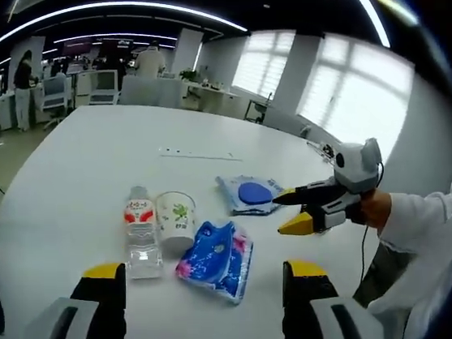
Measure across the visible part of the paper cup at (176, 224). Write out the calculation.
Physical span ≈ 10.7 cm
Edge pixels: (174, 192), (178, 256)
Span in pixels = sqrt((178 - 174)^2 + (256 - 192)^2) = 64 px
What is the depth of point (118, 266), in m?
0.091
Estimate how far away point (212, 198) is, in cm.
40.1
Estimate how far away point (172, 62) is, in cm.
444.2
